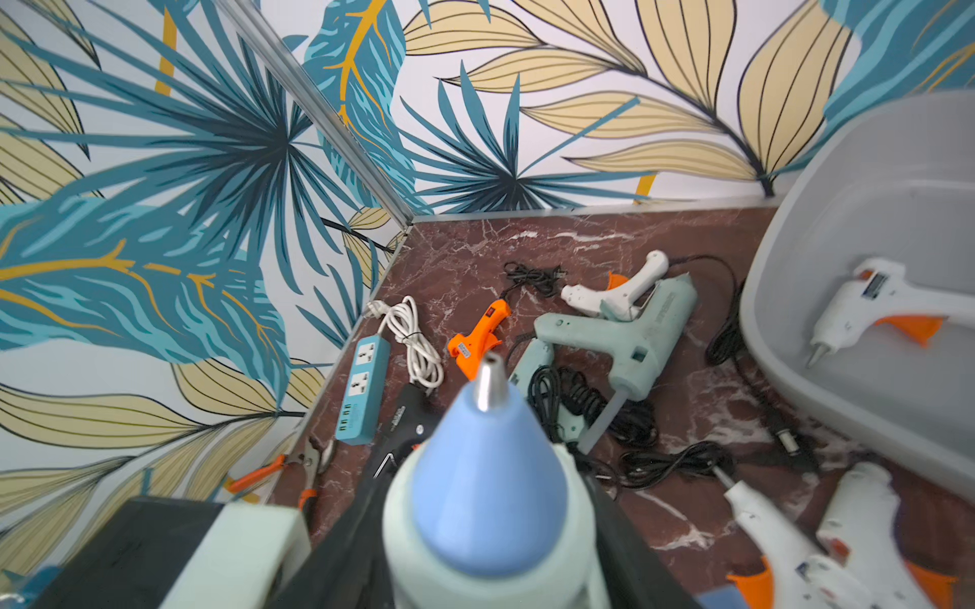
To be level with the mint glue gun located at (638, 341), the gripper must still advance 241 millimeters.
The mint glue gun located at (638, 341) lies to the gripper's right.
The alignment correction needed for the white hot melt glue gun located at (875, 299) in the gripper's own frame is 362 millimeters right and 52 millimeters down.
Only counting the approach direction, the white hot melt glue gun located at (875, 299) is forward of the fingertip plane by 222 millimeters.
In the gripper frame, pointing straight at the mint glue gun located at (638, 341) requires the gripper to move down.
